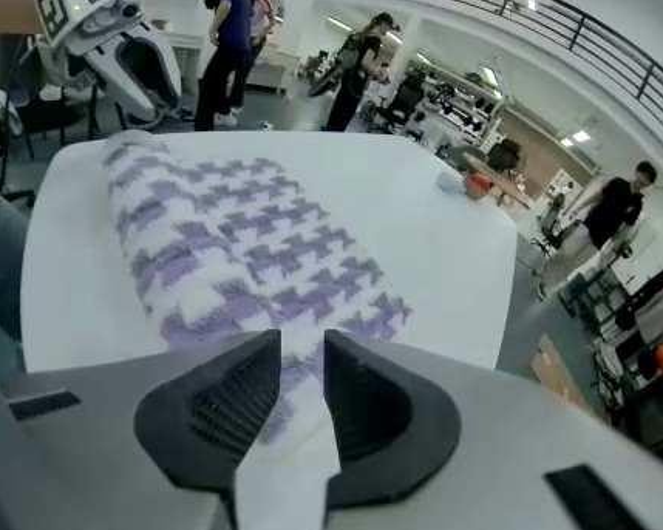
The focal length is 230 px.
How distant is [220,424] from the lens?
2.91 inches

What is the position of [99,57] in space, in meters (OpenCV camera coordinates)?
(-0.223, -0.195, 0.103)

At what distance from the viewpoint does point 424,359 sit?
8.8cm

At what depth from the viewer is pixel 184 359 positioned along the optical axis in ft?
0.25

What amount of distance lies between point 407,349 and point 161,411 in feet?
0.29

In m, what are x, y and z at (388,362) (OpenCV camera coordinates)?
(0.021, 0.036, 0.087)

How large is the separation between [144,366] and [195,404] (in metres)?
0.02

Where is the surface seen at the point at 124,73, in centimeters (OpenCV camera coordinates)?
(-20.1, -18.3, 12.7)

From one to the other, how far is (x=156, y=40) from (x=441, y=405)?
38.1cm

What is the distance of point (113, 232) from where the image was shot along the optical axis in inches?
6.77

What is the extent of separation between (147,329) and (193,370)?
121 mm

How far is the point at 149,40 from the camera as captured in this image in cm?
13.9

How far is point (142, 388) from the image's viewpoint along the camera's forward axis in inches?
2.10

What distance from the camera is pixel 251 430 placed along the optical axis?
3.83 inches

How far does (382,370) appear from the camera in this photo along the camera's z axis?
8.2 cm

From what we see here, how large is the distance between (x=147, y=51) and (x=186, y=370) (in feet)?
1.07

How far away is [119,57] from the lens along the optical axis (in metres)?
0.12

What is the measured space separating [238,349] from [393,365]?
0.06 m

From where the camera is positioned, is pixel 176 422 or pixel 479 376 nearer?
pixel 176 422
